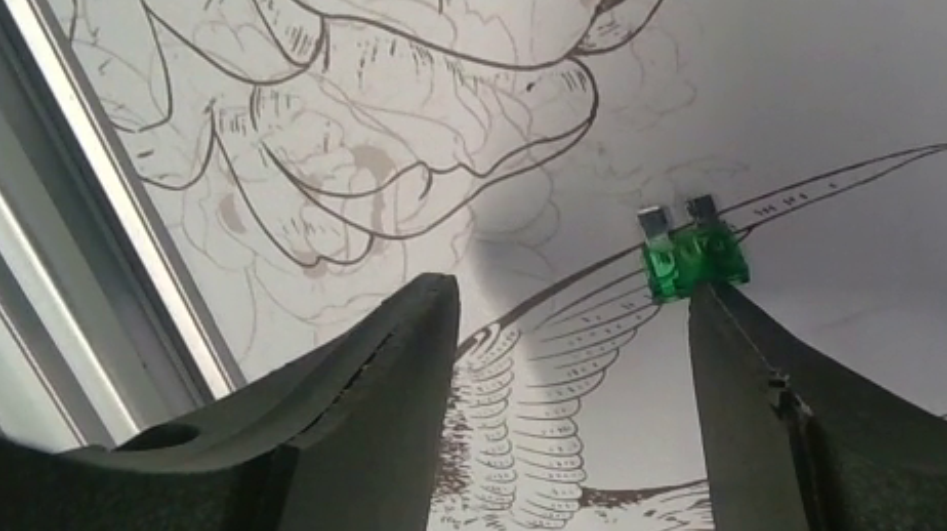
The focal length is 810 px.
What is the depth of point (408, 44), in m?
0.146
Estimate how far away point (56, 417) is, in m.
0.196
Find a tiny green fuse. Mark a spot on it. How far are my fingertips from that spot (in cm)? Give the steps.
Where the fingertips would meet: at (553, 293), depth ≈ 14.9 cm
Tiny green fuse: at (697, 253), depth ≈ 15.1 cm
Ahead = object depth - fingertip depth = 15.1 - 14.9 = 0.2 cm
Right of the fingertips ≈ 2.7 cm
Down from the fingertips ≈ -0.7 cm
Distance = sqrt(ahead^2 + right^2 + down^2) = sqrt(0.2^2 + 2.7^2 + (-0.7)^2) = 2.8 cm
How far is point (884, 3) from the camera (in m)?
0.131
